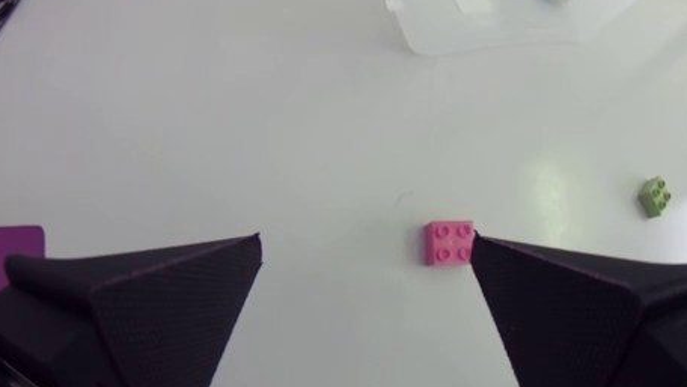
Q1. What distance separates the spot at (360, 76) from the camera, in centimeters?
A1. 27.6 cm

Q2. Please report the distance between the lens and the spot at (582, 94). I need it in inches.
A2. 11.0 in

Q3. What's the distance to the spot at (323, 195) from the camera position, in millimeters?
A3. 254 mm

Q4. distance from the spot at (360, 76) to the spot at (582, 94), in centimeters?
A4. 23.3 cm

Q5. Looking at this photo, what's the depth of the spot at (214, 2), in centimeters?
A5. 29.3 cm

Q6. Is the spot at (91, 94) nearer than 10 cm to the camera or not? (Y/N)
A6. N

